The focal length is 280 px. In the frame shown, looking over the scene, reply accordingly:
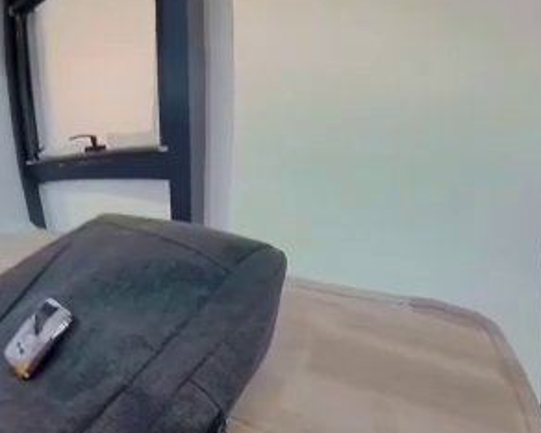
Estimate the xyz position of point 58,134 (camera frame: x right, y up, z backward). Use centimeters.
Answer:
(-87.1, 42.1, -102.5)

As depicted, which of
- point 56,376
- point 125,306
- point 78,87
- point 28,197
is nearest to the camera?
point 56,376

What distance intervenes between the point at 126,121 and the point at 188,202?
409mm

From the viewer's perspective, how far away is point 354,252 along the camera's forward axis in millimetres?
778

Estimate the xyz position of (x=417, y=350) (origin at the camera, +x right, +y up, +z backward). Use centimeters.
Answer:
(18.1, -14.3, -30.1)

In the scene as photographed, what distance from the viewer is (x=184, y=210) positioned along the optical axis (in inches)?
31.81

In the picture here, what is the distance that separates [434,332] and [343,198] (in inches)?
17.90

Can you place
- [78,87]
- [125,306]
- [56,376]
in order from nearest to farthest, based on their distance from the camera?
1. [56,376]
2. [125,306]
3. [78,87]

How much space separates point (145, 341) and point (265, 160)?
680mm

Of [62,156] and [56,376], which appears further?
[62,156]

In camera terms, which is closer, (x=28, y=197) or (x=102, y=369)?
(x=102, y=369)

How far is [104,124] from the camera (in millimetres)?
945

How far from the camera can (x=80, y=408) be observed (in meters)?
0.121

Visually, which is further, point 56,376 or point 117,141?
point 117,141

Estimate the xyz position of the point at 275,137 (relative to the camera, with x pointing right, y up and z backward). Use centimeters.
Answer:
(1.6, 21.0, -78.5)

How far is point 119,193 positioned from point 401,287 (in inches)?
37.12

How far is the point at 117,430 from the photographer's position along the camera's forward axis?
0.108m

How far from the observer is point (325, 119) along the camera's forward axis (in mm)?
736

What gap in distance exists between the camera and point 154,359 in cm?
16.0

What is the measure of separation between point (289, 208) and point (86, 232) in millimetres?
593

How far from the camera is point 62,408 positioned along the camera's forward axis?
0.118 meters

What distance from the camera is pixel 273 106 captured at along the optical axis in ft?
2.523

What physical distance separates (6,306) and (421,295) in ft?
2.885
